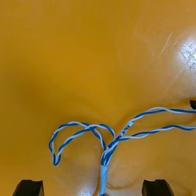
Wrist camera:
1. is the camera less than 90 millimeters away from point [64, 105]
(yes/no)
No.
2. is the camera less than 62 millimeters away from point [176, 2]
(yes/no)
No.
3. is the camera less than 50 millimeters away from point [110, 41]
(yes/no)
No.
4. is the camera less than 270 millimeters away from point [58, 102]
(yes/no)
Yes.
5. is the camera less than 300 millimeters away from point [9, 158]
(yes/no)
Yes.
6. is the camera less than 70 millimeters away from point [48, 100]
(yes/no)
No.
